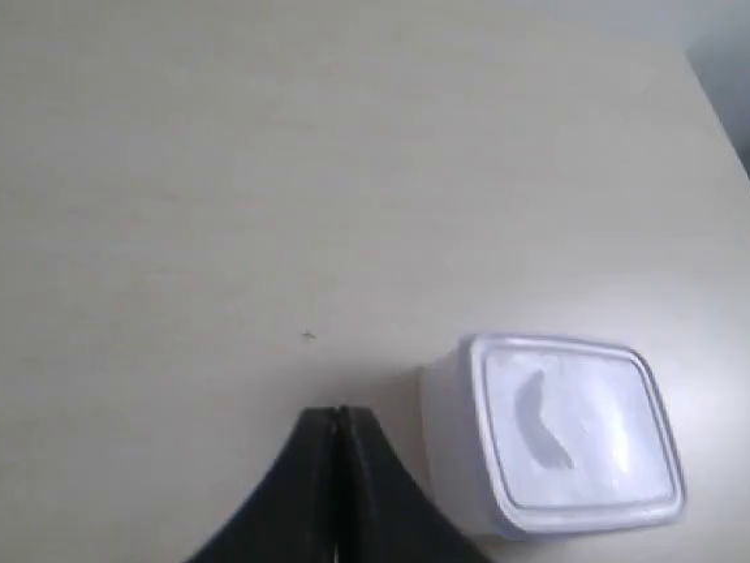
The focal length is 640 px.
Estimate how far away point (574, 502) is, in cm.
39.8
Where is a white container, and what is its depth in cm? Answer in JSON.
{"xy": [567, 432], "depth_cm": 41.4}
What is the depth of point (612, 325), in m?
0.600
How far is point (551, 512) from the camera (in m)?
0.386
